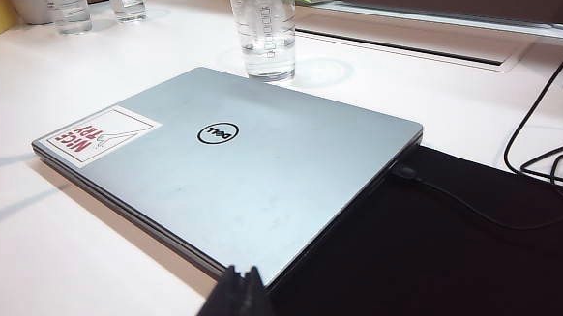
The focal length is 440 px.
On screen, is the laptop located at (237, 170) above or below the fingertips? above
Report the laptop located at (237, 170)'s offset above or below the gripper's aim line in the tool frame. down by 0.152 m
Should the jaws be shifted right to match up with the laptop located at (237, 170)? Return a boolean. false
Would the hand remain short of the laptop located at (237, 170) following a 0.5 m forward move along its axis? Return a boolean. false
